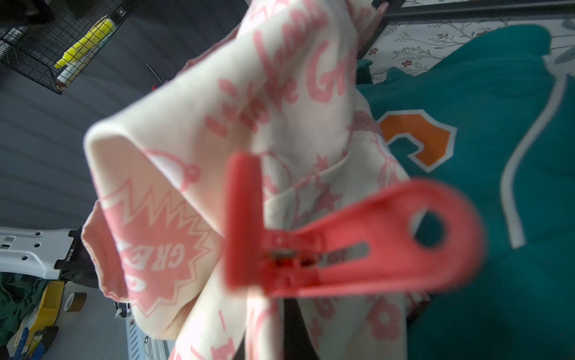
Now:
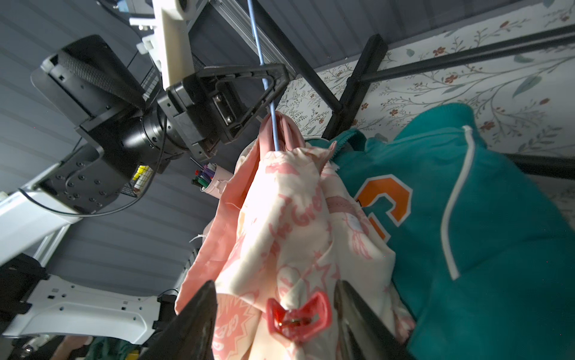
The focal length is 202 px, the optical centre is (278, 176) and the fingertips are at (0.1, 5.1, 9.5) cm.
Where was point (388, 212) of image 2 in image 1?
[412, 155]
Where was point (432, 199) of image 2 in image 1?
[490, 141]
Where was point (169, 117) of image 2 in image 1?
out of view
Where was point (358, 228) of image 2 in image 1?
[390, 156]
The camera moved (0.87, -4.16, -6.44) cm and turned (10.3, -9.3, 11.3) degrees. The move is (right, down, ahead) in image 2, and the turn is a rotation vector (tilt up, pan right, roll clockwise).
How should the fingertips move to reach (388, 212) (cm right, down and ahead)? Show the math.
In image 1: (412, 155)
Lens distortion: small
Without the rotation = (412, 155) rotated by (-10.3, 9.3, -11.3) degrees = (458, 159)
Parallax in x = 458 − 388 = 70 px
Pixels from centre = 458 − 278 = 180 px
Depth = (focal length × move right − pixels from centre × move ahead) / parallax = (202 × 0.87 − 180 × (-6.44)) / 70 = (175.74 − (-1159.2)) / 70 = 1334.94 / 70 = 19.1 cm
Right of the camera ≈ 10.5 cm
Down from the camera ≈ 3.1 cm
From the fingertips = (right, down, depth) − fingertips = (10.5, 3.1, 19.1) − (0.1, 5.1, 9.5) = (10.4, -2.0, 9.6) cm
Would closing now pinch that exact spot? no
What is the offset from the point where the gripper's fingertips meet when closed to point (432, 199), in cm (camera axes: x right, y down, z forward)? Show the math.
In image 1: (490, 141)
Lens distortion: small
Without the rotation = (490, 141) rotated by (-10.3, 9.3, -11.3) degrees = (552, 123)
Parallax in x = 552 − 432 = 120 px
Pixels from centre = 552 − 278 = 274 px
Depth = (focal length × move right − pixels from centre × move ahead) / parallax = (202 × 0.87 − 274 × (-6.44)) / 120 = (175.74 − (-1764.56)) / 120 = 1940.3 / 120 = 16.2 cm
Right of the camera ≈ 12.4 cm
Down from the camera ≈ 1.7 cm
From the fingertips = (right, down, depth) − fingertips = (12.4, 1.7, 16.2) − (0.1, 5.1, 9.5) = (12.3, -3.4, 6.7) cm
Would closing now pinch that exact spot? no
